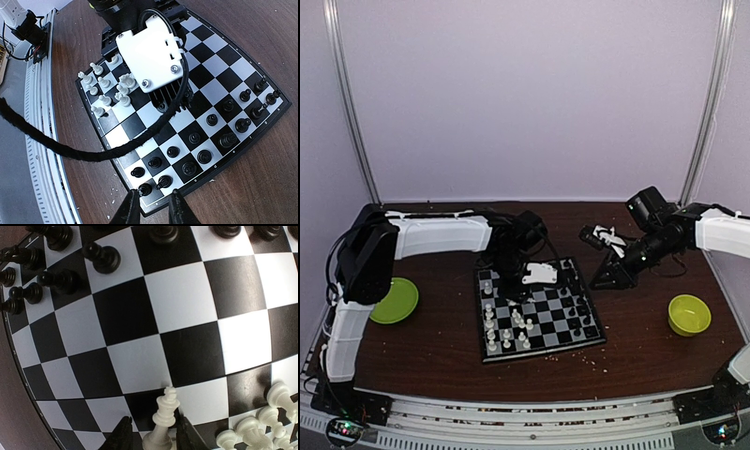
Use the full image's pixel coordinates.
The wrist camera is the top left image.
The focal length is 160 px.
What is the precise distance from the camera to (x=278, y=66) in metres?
0.208

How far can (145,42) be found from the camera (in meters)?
0.130

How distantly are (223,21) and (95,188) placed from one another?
0.398m

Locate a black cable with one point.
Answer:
(70, 152)

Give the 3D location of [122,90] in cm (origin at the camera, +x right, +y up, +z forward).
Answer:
(-4.5, 3.3, 24.3)

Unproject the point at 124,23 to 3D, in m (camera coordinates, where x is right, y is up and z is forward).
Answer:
(-0.026, 0.083, 0.135)

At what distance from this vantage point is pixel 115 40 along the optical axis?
0.161 m

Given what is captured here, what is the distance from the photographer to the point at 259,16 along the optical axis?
0.792 ft

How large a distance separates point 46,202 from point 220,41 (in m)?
0.477

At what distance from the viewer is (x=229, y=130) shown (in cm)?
19.5

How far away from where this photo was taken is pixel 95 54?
1.067ft

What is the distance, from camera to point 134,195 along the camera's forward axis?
82 millimetres

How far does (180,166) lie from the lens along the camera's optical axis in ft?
0.659

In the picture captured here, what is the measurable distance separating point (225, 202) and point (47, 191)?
0.346m

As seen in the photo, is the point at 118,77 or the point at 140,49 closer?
the point at 140,49

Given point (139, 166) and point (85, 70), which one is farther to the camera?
point (85, 70)

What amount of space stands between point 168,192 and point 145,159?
0.057m

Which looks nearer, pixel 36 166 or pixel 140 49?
pixel 140 49
